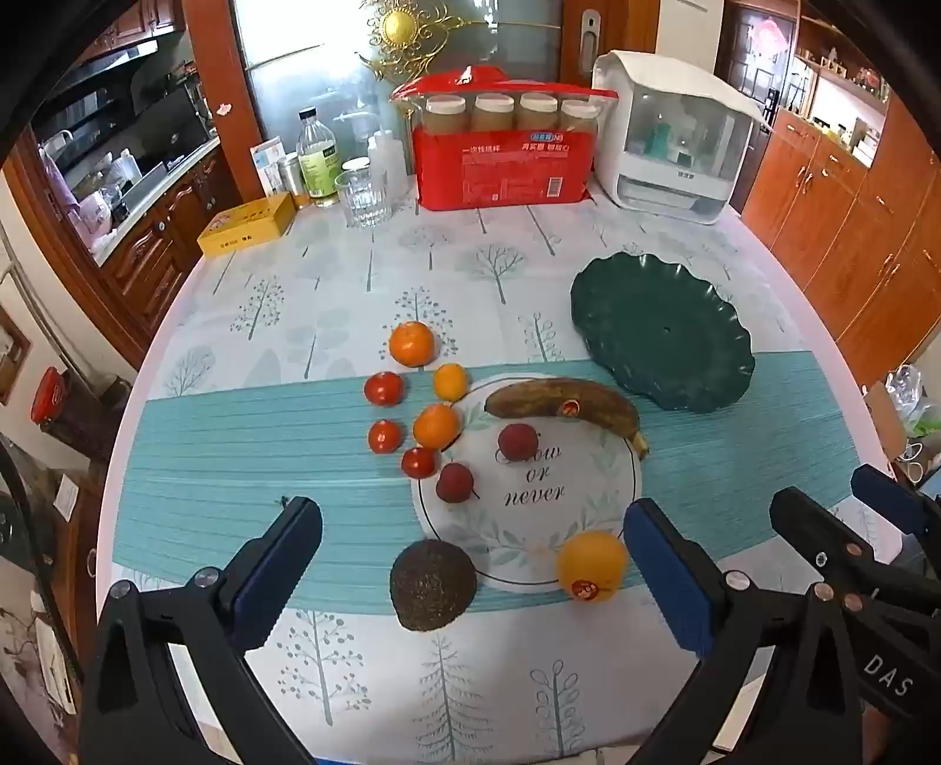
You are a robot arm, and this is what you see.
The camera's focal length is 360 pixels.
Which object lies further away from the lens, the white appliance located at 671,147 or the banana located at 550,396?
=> The white appliance.
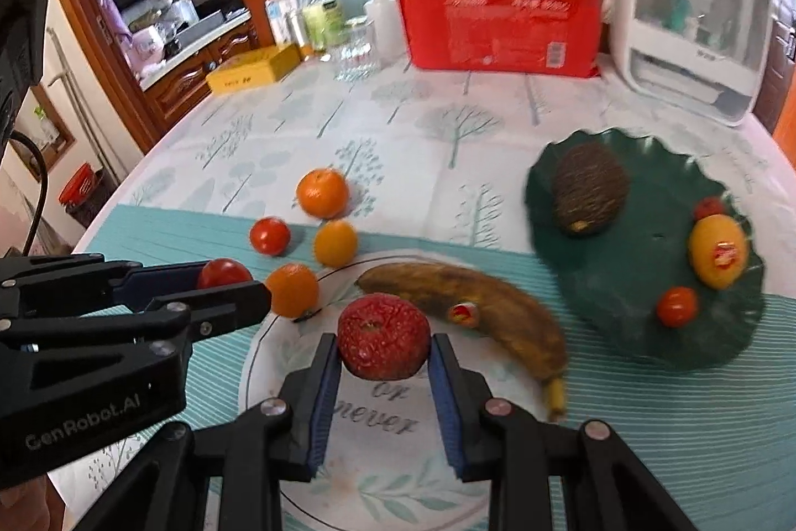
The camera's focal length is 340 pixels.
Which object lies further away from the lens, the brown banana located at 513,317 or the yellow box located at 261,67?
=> The yellow box.
